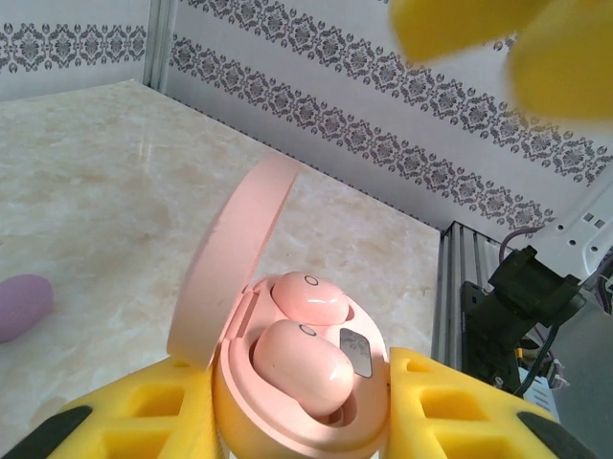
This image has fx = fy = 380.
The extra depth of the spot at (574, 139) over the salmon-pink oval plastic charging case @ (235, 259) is 57.2 centimeters.
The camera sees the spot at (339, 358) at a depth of 7.5 centimeters.
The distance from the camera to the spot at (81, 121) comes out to 59.4 centimeters.
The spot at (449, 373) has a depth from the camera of 7.7 centimeters.
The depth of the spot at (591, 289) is 69.7 centimeters.
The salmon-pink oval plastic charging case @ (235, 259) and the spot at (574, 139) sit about 76.5 centimeters from each other.
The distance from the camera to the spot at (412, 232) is 67.1 centimeters.
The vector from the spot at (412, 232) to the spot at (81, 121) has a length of 58.0 centimeters.
